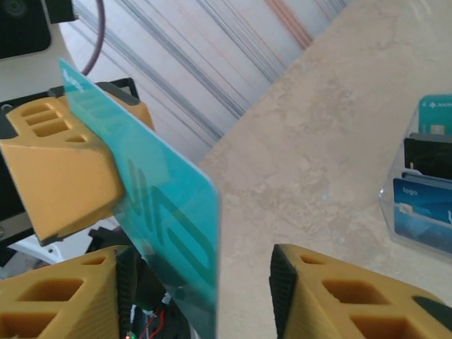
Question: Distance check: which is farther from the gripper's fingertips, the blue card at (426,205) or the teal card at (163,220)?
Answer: the blue card

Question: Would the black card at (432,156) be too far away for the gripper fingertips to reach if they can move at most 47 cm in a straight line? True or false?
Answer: false

